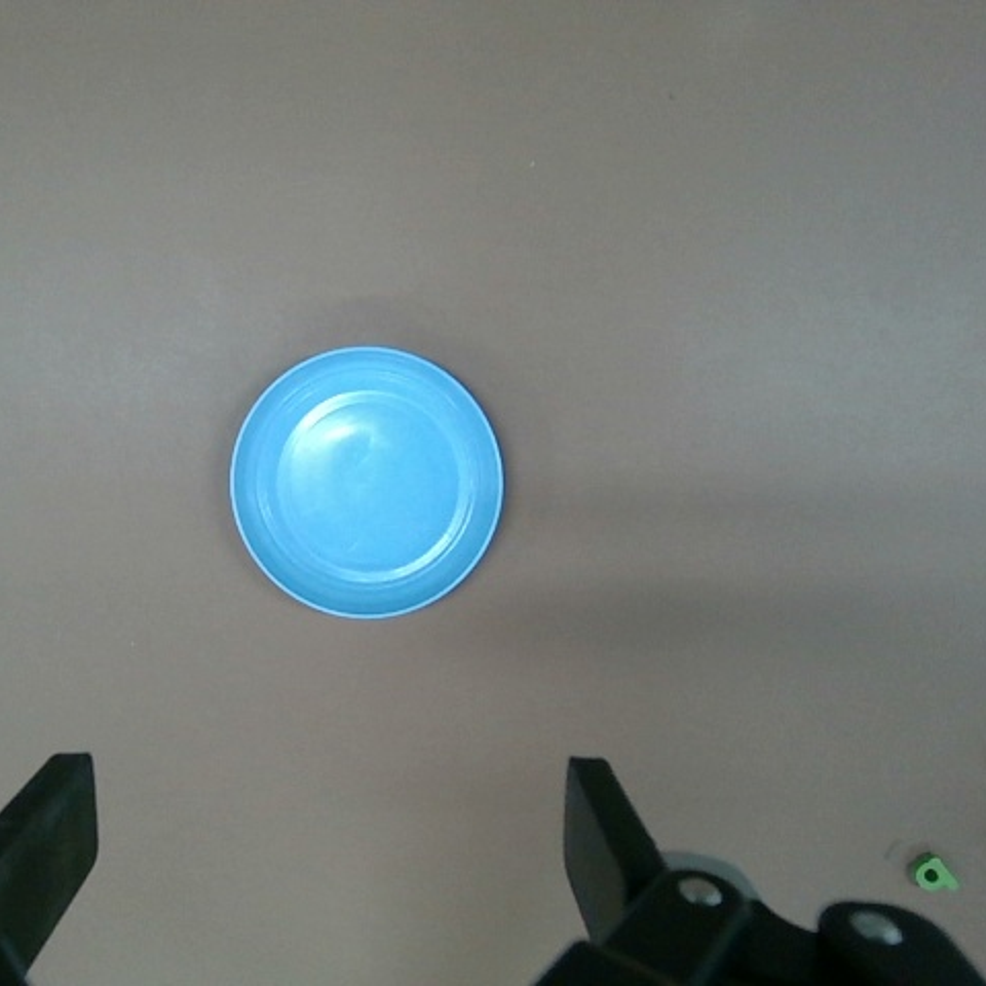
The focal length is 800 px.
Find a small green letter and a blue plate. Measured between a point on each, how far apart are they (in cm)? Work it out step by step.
Small green letter: pixel (933, 874), depth ≈ 62.3 cm
Blue plate: pixel (366, 461), depth ≈ 60.2 cm
Offset across the image ≈ 55.3 cm
Depth offset = 62.3 − 60.2 = 2.1 cm
Total distance = √(offset across the image² + depth offset²) = √(55.3² + 2.1²) = 55.3 cm
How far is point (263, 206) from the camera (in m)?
0.590
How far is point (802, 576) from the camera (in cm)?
60.5
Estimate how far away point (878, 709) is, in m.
0.615
